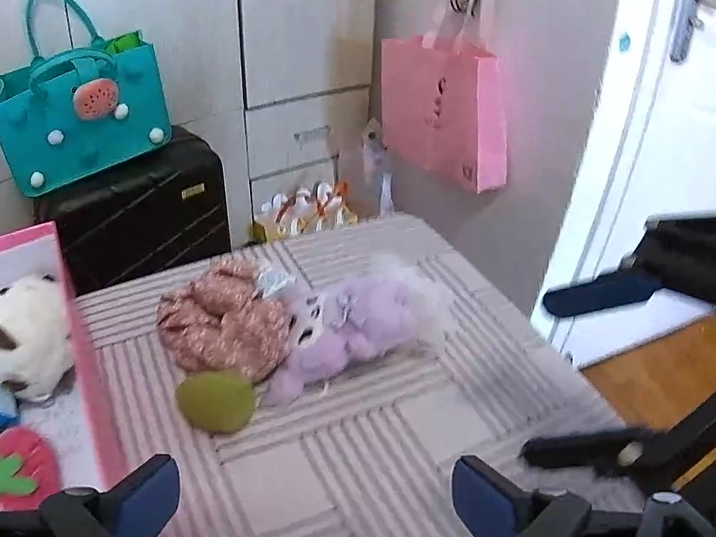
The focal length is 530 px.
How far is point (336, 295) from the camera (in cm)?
39.8
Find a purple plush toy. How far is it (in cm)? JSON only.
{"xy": [364, 317], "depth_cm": 34.7}
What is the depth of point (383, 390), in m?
0.379
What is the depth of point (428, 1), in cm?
92.7
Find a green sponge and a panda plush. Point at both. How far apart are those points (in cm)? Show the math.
Green sponge: pixel (219, 400), depth ~ 33.2 cm
Panda plush: pixel (25, 329), depth ~ 30.4 cm
Gap in the image plane ~ 13.2 cm
Depth gap = 33.2 - 30.4 = 2.8 cm
Total distance = sqrt(gap in the image plane**2 + depth gap**2) = sqrt(13.2**2 + 2.8**2) = 13.5 cm
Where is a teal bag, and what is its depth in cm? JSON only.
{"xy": [72, 115], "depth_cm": 75.3}
